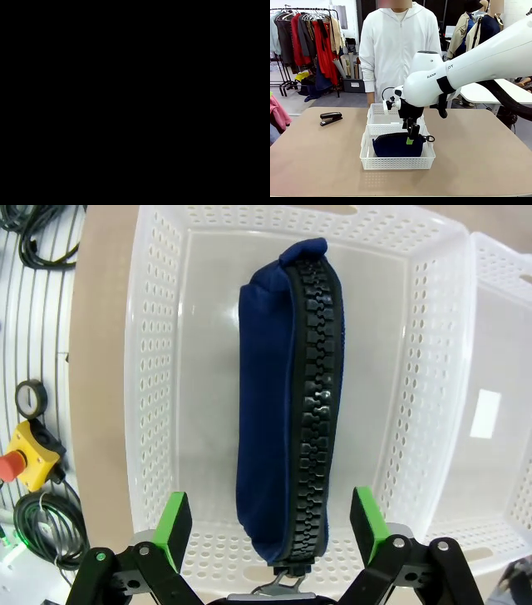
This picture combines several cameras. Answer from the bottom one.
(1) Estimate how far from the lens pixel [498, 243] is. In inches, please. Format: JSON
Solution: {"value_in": 5.9}
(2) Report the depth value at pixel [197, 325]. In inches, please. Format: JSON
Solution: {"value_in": 9.0}
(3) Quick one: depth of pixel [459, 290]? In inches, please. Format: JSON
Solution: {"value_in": 6.5}
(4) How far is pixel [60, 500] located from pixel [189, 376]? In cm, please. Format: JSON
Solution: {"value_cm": 36.2}
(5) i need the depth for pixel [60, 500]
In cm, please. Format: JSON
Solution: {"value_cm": 39.9}
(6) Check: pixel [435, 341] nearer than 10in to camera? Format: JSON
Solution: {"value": true}
